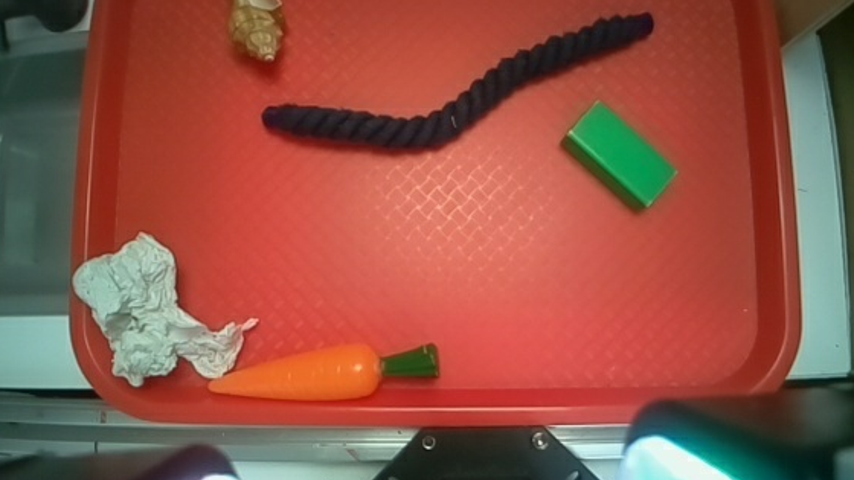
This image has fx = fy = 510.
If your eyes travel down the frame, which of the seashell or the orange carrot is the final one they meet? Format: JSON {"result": "the orange carrot"}
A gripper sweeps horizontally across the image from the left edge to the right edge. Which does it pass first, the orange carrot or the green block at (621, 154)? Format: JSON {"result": "the orange carrot"}
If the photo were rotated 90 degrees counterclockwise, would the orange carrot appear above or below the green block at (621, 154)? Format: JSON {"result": "below"}
